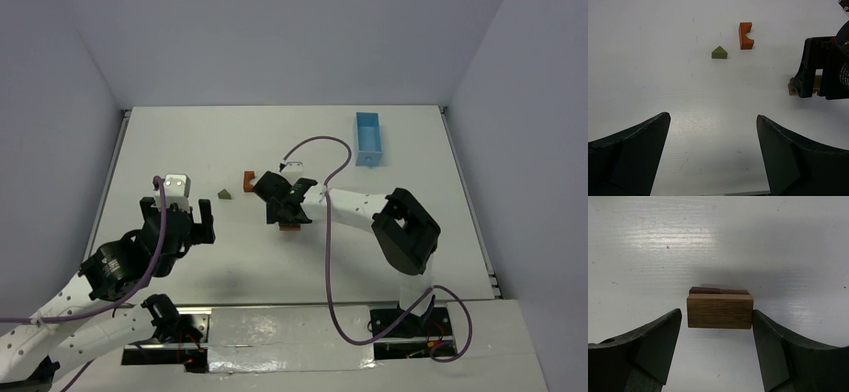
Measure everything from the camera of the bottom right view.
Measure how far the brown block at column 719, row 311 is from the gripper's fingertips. 7 millimetres
